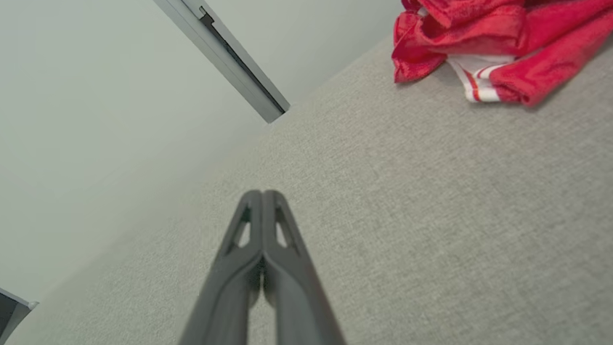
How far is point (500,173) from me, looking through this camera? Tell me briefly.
Measured from the camera, point (500,173) is 207 mm away.
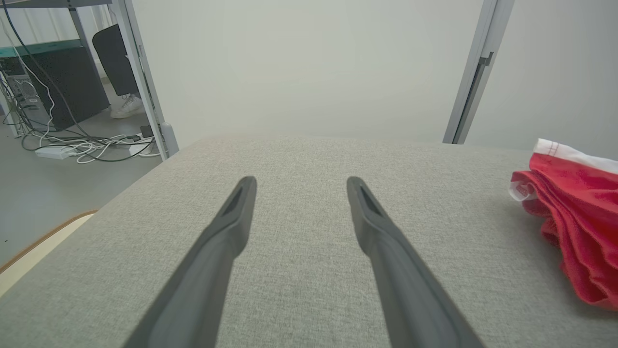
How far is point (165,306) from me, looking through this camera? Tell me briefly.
Measured from the camera, point (165,306) is 54 mm away.
